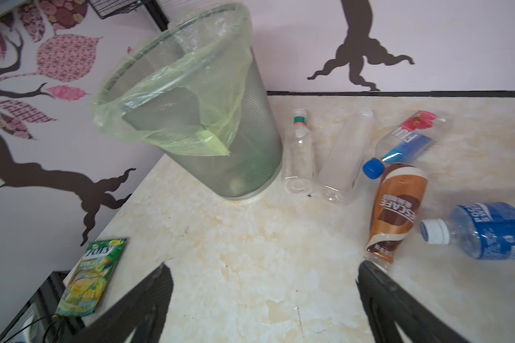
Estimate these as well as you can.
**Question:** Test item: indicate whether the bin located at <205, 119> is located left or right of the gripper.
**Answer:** left

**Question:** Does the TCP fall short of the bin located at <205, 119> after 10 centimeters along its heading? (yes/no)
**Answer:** Yes.

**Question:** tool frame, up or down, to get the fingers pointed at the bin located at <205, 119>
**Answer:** Up.

